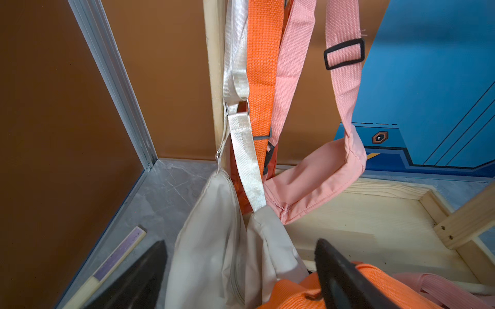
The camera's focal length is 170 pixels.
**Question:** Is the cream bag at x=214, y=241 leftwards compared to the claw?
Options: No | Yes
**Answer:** Yes

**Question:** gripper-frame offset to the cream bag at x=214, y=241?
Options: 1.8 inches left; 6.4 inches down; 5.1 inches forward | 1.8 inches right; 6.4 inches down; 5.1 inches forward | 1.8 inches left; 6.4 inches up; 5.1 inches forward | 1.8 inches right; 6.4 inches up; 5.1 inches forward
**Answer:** 1.8 inches left; 6.4 inches down; 5.1 inches forward

